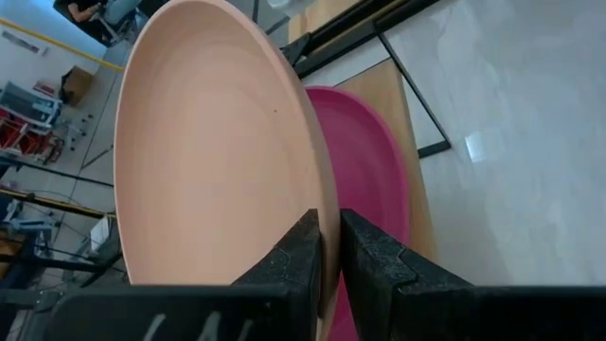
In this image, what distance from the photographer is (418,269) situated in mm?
63

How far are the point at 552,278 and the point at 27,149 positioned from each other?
15.577 ft

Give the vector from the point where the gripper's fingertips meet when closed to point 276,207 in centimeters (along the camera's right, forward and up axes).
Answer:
(-2.4, 3.9, 0.2)

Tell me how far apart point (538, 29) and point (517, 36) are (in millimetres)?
16

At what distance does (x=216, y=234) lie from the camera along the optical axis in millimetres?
189

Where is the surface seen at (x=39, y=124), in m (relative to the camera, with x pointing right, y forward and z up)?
(-3.162, 3.601, 0.583)

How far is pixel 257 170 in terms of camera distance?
160mm

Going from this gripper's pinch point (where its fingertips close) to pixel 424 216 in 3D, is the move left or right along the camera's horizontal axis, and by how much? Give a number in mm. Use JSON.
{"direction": "right", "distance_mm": 49}

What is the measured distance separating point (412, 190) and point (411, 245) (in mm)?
28

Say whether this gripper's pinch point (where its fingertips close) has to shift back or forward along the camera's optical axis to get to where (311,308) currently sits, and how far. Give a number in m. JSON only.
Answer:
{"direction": "back", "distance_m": 0.046}

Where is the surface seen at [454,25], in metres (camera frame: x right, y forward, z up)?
(0.169, 0.343, 0.168)

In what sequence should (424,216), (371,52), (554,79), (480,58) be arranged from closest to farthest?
(424,216) < (554,79) < (480,58) < (371,52)

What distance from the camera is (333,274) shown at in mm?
90

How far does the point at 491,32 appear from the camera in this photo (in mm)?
313

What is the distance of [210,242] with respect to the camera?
0.192m

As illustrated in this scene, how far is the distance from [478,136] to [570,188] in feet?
0.271

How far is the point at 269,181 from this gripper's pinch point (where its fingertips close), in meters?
0.054

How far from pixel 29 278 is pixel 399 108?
2.804 m

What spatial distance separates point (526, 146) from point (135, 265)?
32.7 centimetres

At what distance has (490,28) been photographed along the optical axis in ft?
1.033

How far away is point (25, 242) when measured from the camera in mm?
2234

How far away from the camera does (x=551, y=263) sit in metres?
0.228

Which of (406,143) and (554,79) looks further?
(554,79)

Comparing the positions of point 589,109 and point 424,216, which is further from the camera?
point 589,109

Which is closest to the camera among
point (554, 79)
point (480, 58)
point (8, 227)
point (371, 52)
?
point (554, 79)

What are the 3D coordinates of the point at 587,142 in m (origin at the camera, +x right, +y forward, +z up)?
(0.220, 0.237, 0.024)

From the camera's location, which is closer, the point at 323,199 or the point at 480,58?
the point at 323,199
